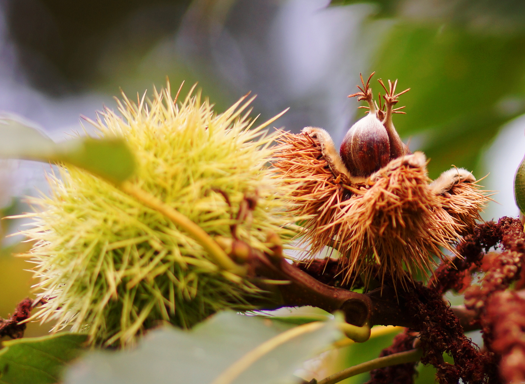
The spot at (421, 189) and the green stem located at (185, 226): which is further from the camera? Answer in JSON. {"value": "spot at (421, 189)"}
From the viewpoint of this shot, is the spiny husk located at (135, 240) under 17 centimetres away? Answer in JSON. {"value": true}
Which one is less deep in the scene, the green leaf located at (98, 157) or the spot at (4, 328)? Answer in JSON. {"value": "green leaf located at (98, 157)"}
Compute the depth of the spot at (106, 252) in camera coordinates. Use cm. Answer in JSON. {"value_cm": 11.0}
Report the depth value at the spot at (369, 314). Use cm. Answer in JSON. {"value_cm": 13.3}
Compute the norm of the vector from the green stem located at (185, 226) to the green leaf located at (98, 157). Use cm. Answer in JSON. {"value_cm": 2.2}
